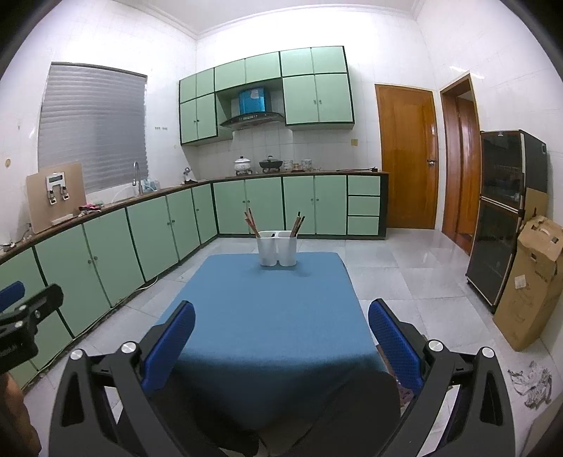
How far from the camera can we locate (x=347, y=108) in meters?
2.03

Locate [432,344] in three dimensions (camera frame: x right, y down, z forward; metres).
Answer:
(0.065, 0.045, 0.068)

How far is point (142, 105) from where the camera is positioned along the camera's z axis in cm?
185.8

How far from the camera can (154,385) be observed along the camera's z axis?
6.3 cm

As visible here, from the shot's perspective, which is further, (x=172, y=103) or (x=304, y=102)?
(x=172, y=103)

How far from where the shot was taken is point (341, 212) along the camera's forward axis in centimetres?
239.5

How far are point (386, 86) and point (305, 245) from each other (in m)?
2.46

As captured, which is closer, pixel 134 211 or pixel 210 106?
pixel 134 211

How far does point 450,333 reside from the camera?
0.91 m

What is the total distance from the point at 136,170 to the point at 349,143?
2627mm

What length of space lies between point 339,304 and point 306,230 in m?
2.02

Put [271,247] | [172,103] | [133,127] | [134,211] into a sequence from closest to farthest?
[271,247], [134,211], [133,127], [172,103]

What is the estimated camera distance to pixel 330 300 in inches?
24.10

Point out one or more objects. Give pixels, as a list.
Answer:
- black cabinet [507, 218]
- cardboard box [531, 281]

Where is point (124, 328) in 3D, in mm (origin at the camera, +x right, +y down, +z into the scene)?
(-1088, 620, 1112)

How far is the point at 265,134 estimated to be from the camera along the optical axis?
280.6cm

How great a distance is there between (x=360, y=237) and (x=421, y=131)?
176.8cm

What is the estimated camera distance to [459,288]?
128.1 cm
